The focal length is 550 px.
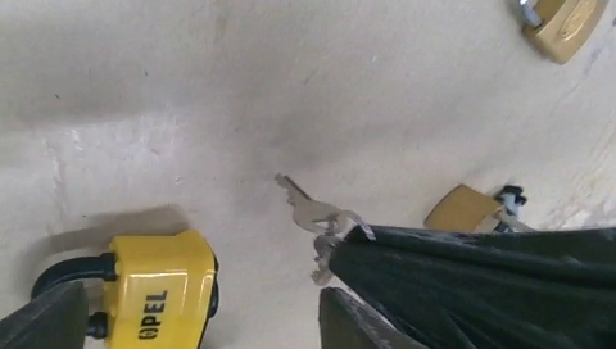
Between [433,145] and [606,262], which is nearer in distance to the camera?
[606,262]

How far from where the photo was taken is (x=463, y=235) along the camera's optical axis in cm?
16.4

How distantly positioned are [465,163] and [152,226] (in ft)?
0.553

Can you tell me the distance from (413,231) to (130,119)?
0.333ft

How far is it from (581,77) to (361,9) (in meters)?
0.160

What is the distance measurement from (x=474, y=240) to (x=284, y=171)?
0.312 feet

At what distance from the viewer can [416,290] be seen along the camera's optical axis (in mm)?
162

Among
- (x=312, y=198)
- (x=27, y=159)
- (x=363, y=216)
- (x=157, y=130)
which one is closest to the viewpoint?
(x=27, y=159)

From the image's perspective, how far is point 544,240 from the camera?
152 millimetres

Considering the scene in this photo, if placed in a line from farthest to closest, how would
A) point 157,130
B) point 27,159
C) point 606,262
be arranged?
point 157,130
point 27,159
point 606,262

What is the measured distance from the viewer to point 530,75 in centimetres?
29.7

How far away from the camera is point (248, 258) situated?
9.58 inches

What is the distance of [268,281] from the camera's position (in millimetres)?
256

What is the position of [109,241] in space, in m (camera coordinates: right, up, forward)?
(-0.076, -0.026, 0.201)

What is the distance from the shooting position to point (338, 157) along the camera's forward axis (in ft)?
0.814

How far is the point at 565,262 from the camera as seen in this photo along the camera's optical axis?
0.144 meters

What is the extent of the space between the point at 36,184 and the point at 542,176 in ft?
0.920

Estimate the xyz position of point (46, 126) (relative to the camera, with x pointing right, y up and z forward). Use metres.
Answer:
(-0.086, 0.016, 0.172)

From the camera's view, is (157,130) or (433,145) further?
(433,145)

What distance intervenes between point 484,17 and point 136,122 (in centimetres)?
16.4

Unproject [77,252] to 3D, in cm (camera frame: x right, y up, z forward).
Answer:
(-8.6, -2.9, 19.6)

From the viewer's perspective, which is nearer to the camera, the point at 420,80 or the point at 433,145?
the point at 420,80

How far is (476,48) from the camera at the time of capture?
0.268 m
